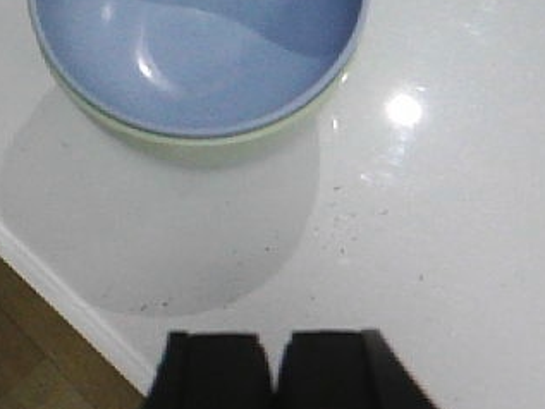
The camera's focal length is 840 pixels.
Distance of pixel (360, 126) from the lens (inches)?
Approximately 15.3 inches

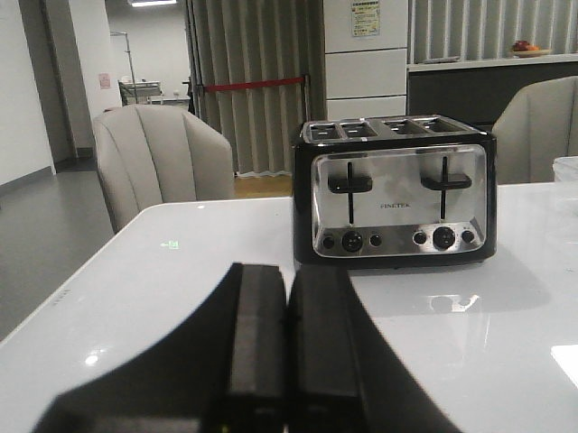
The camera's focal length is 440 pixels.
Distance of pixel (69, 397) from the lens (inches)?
Approximately 2.4 inches

